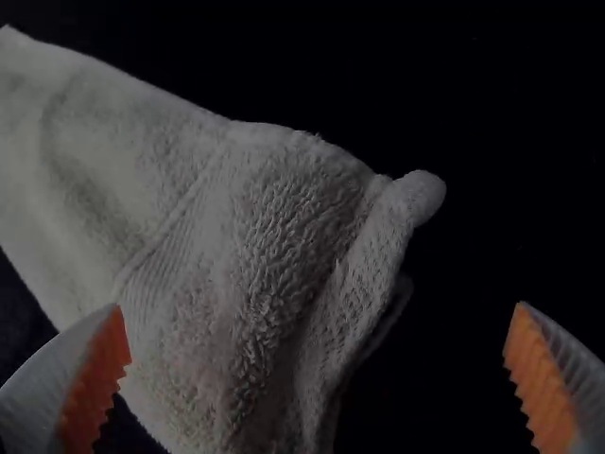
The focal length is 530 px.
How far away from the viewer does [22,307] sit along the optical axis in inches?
9.82

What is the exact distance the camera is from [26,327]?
244 mm

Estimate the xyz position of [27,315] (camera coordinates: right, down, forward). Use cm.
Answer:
(-15.5, 4.3, 24.5)

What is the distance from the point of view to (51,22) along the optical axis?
303 millimetres

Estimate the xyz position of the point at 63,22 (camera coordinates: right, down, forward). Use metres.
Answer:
(-0.169, -0.147, 0.291)

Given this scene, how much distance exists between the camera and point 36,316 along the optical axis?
24.1cm

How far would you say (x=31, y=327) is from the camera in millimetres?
241

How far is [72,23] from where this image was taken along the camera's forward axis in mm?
283

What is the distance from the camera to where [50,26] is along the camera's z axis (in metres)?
0.302

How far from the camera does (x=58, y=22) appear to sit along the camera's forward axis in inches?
11.68

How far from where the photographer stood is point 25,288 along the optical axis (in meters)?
0.250
